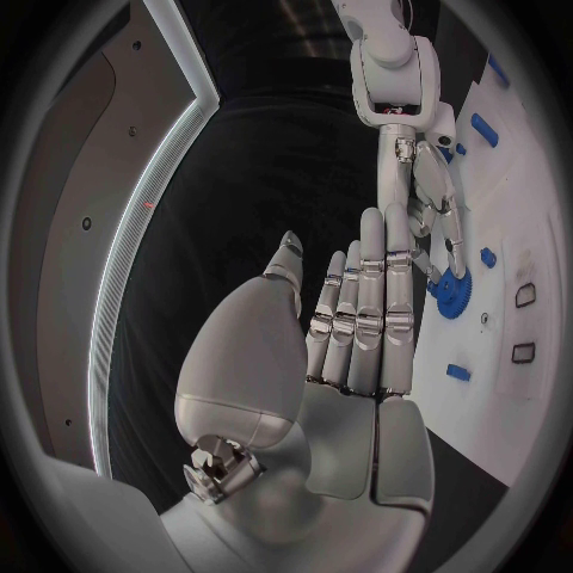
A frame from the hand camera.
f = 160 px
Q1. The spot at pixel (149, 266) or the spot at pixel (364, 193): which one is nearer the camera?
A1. The spot at pixel (364, 193).

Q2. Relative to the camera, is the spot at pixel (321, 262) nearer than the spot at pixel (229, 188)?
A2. Yep.

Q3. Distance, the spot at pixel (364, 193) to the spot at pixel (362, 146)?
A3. 24.1 centimeters.

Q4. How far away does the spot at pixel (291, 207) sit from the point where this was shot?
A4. 64.2 centimeters.

